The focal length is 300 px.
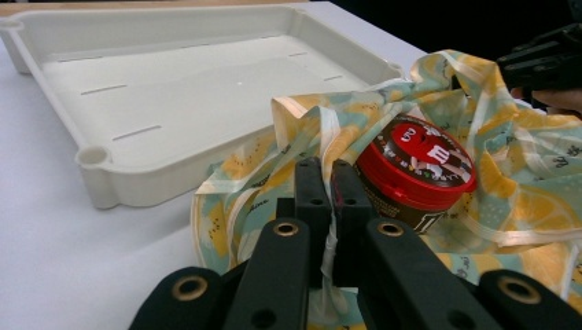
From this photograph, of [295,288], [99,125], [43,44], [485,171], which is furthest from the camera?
[43,44]

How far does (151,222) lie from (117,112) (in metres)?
0.109

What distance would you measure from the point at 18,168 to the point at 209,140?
11.7 centimetres

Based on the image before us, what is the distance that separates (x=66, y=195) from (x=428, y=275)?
0.198 metres

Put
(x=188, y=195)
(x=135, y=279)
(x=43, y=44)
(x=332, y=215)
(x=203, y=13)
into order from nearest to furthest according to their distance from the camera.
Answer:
(x=332, y=215) → (x=135, y=279) → (x=188, y=195) → (x=43, y=44) → (x=203, y=13)

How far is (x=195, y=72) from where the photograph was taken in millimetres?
301

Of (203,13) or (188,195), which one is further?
(203,13)

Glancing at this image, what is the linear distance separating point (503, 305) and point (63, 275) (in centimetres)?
17.8

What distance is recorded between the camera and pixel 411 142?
0.164 metres

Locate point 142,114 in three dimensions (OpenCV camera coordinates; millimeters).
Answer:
(-119, -40, 237)

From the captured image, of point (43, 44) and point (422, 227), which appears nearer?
point (422, 227)

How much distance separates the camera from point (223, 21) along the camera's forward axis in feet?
1.174

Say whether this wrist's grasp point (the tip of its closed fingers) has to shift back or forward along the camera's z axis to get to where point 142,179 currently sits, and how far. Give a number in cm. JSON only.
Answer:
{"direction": "forward", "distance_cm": 4.5}

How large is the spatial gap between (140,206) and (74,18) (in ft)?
0.647

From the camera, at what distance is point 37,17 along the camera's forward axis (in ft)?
0.783

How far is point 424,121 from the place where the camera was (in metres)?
0.188

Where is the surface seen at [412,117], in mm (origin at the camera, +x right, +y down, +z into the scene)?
(77, -30, 188)

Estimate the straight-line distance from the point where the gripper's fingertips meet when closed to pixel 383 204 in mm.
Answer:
62

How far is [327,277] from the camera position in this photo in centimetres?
8.0

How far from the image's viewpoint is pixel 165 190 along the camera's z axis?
0.577 feet

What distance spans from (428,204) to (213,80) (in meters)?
0.233

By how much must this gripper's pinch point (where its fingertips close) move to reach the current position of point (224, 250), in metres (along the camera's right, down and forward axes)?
(-0.042, 0.034, 0.030)

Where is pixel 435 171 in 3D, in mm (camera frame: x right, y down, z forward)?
(74, 3, 152)

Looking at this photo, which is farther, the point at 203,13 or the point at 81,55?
the point at 203,13

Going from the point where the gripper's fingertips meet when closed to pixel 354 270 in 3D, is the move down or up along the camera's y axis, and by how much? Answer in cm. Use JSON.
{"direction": "down", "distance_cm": 2.1}

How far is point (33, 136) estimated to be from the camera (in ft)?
0.654

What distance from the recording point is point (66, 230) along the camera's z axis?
0.527 ft
